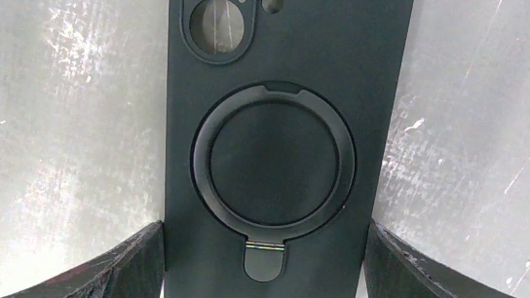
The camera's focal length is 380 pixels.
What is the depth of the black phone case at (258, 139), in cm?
13.0
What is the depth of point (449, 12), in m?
0.127
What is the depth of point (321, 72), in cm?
12.3
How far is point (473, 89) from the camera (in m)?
0.135
